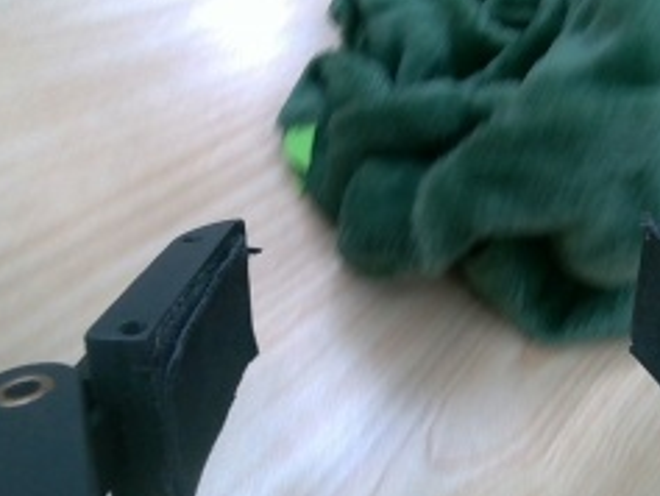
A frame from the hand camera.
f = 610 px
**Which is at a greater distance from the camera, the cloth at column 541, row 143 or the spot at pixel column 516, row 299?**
spot at pixel column 516, row 299

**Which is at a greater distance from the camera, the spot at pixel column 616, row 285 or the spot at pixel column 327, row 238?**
spot at pixel column 327, row 238

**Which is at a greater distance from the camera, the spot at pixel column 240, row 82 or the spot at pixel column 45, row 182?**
spot at pixel column 240, row 82

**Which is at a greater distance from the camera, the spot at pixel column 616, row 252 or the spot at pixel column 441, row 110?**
spot at pixel column 441, row 110

